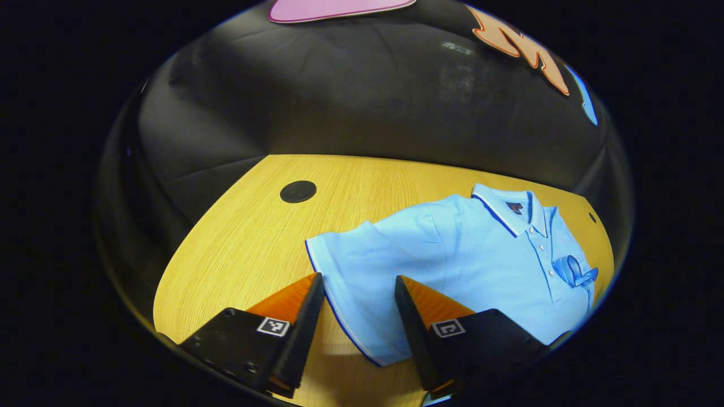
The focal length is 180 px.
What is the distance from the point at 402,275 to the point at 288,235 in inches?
5.04

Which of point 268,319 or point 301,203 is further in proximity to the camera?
point 301,203

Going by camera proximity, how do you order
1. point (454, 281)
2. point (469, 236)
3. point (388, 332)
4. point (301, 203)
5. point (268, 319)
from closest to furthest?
point (268, 319) < point (388, 332) < point (454, 281) < point (469, 236) < point (301, 203)

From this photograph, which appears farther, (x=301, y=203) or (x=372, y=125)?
(x=372, y=125)

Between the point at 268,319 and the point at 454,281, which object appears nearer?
the point at 268,319

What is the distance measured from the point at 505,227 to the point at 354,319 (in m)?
0.23

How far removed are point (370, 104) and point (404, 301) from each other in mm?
307

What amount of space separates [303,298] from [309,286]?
19 millimetres

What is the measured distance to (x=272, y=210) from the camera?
0.21 metres

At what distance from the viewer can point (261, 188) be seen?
0.25 m

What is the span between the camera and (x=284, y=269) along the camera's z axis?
0.15 m

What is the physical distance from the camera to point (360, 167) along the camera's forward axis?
299mm

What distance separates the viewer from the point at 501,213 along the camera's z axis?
0.21 meters

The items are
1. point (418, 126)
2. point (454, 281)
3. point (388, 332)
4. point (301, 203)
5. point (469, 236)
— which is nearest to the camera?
point (388, 332)

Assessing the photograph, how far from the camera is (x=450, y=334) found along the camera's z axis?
0.179ft

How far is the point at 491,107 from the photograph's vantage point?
214 mm

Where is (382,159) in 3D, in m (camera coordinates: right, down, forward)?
(0.038, -0.105, 0.328)

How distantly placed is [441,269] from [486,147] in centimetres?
29.3

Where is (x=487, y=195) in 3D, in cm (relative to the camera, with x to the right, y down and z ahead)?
(19.8, -2.3, 23.6)

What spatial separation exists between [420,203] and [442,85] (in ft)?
0.75

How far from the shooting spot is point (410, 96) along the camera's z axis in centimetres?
23.5

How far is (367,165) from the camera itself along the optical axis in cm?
30.5

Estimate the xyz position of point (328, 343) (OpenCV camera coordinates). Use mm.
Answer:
(-26, 121, 102)
